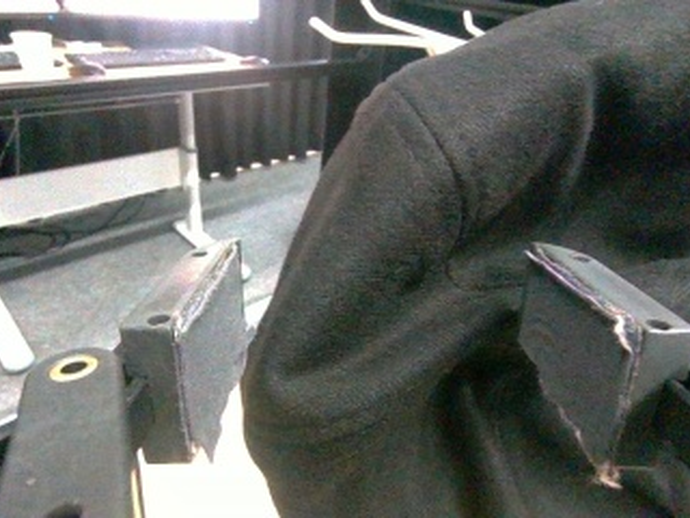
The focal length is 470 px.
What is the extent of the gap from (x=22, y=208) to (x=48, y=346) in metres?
0.448

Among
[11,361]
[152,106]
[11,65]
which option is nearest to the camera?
[11,65]

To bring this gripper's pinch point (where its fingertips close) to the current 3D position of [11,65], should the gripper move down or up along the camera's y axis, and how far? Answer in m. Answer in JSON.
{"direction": "up", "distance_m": 0.455}

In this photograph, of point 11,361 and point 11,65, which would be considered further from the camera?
point 11,361

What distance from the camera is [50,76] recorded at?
1010 millimetres

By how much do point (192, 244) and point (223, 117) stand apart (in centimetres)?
73.3

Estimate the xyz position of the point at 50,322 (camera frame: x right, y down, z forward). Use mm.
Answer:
(-927, 201, 1457)

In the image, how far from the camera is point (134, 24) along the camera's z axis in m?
1.617

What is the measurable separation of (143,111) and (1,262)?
31.17 inches

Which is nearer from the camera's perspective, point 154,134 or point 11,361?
point 11,361

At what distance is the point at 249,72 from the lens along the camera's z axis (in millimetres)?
1174

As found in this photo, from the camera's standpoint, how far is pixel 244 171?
2601 millimetres

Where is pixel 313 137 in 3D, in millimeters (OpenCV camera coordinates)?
(-185, -719, 2766)

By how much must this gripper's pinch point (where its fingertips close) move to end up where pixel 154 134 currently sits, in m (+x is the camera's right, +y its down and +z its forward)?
(-0.830, -0.541, 1.889)

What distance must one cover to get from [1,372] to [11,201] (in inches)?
20.39

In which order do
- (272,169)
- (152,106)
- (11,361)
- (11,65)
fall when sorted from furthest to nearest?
(272,169) → (152,106) → (11,361) → (11,65)

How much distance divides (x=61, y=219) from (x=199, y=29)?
0.982m

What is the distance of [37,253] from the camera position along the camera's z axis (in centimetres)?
175.4

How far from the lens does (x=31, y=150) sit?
5.513 ft

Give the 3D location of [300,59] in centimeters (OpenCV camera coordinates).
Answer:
(-21.3, -96.1, 225.0)

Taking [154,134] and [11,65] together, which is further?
[154,134]

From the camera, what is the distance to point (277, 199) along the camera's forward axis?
2.368m

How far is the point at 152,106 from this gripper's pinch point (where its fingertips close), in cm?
210.7

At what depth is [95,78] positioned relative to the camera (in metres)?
0.947

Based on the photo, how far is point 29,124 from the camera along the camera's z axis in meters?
1.643

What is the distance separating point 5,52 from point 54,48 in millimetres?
134
